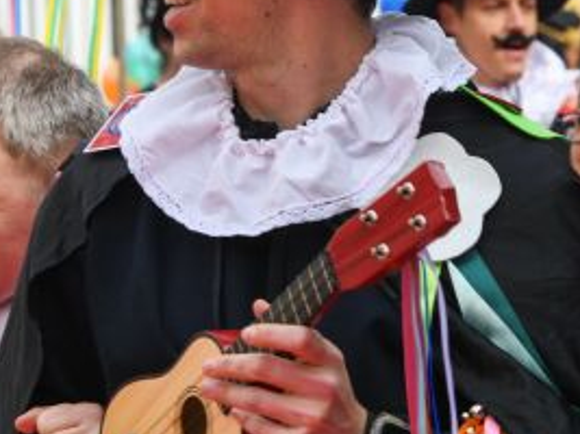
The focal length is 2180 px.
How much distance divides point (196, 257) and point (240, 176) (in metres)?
0.14

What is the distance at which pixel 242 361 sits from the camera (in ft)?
8.85

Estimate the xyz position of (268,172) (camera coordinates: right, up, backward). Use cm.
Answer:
(-3, 6, -305)

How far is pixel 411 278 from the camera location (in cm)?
272

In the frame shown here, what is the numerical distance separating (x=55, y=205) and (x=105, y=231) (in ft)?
0.34

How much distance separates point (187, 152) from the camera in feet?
10.3

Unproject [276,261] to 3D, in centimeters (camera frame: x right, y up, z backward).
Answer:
(-2, -6, -306)

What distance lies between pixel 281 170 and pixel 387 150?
150mm

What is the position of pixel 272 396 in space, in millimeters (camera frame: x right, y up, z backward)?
(-21, -221, -2709)

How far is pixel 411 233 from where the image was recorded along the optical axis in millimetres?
2584

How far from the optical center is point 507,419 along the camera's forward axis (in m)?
2.84

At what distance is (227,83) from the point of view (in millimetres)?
3223

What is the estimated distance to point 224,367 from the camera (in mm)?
2714

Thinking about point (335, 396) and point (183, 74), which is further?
point (183, 74)

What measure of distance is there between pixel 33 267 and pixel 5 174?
0.48 metres

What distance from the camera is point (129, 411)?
3.07 meters

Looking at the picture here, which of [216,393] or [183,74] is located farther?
[183,74]

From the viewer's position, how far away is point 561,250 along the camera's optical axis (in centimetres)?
295

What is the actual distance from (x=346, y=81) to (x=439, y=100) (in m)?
0.15

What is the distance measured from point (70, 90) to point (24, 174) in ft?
0.67
